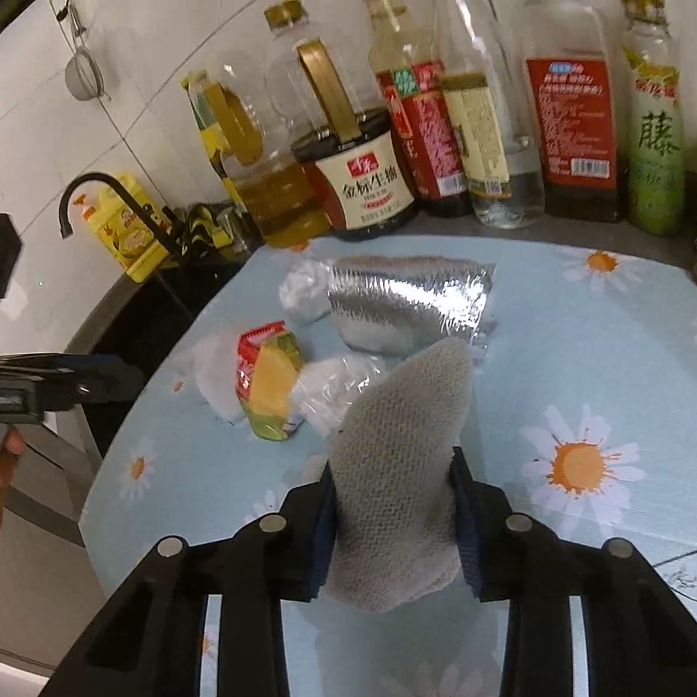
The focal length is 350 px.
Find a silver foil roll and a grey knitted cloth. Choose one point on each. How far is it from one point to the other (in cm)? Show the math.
Silver foil roll: at (391, 306), depth ~ 17.1 cm
Grey knitted cloth: at (391, 452), depth ~ 9.5 cm
Gap across the image ~ 5.5 cm
Depth gap = 17.1 - 9.5 = 7.6 cm
Total distance = sqrt(gap across the image**2 + depth gap**2) = sqrt(5.5**2 + 7.6**2) = 9.4 cm
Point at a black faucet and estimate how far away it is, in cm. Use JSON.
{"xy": [147, 220], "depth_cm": 49.8}
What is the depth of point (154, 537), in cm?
19.4
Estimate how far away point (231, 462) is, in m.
0.213
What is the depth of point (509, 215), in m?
0.248
